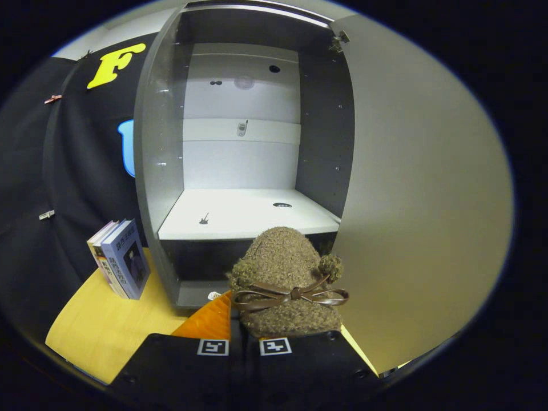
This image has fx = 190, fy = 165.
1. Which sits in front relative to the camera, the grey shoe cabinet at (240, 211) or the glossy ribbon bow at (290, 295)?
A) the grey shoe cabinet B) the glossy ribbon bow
B
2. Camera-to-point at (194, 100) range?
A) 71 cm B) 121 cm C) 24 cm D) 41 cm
D
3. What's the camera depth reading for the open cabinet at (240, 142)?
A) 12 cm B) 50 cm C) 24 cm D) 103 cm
B
